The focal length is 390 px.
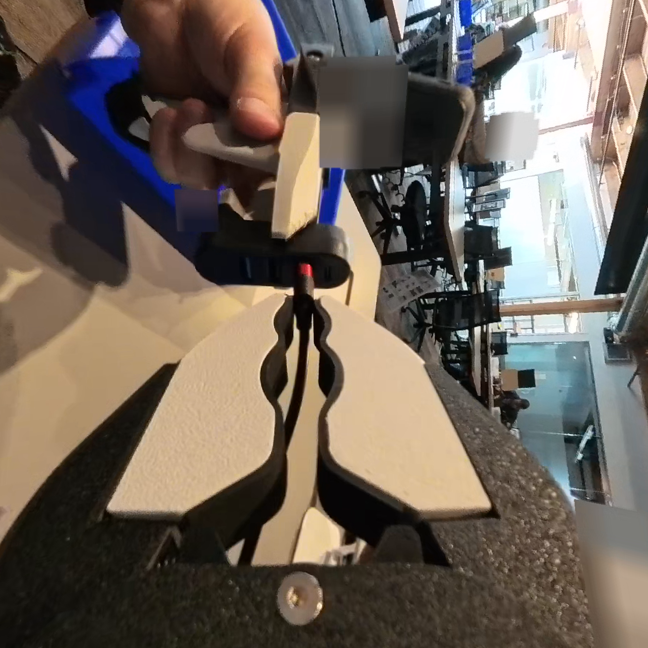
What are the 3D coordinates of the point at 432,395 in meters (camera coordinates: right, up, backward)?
(0.024, -0.016, -0.087)

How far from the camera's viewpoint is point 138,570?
2.17 inches

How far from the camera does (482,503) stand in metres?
0.066

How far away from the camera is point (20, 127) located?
267mm

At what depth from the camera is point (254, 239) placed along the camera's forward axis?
0.491ft

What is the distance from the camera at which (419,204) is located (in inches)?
124.69

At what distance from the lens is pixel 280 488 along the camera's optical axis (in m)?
0.075

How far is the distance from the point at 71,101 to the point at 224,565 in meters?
0.376

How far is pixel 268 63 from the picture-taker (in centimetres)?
18.1

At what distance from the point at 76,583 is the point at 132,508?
1.2cm

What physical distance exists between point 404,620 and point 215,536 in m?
0.029

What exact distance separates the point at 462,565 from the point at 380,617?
0.053ft

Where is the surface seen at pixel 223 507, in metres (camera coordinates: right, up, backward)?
(-0.017, -0.031, -0.065)

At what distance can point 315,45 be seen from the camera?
181 millimetres

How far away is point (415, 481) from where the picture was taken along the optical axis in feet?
0.226

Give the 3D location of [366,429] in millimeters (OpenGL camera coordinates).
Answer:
(8, -21, -78)
